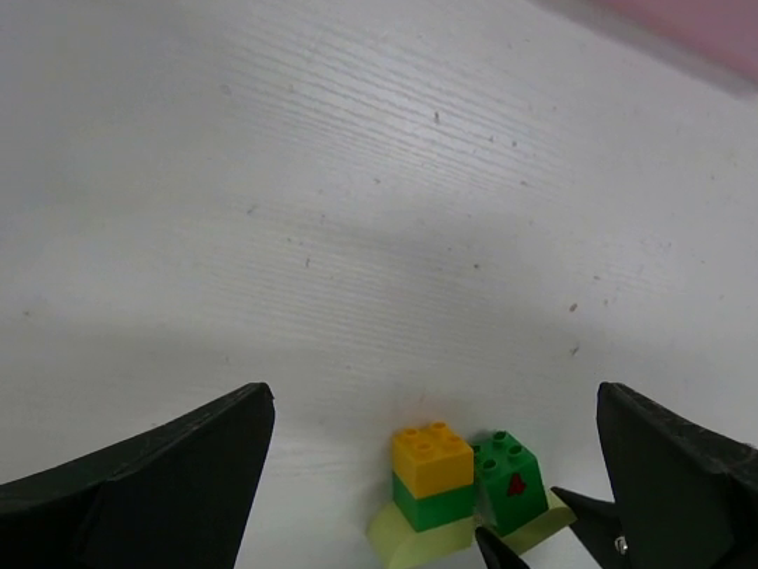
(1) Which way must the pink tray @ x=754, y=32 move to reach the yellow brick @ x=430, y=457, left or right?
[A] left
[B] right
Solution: [A]
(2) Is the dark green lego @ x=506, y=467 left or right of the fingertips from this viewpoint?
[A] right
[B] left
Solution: [A]
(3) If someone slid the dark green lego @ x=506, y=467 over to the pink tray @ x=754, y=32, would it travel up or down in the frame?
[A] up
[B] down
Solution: [A]
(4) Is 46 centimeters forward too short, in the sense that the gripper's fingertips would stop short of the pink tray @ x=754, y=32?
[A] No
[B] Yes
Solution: [A]
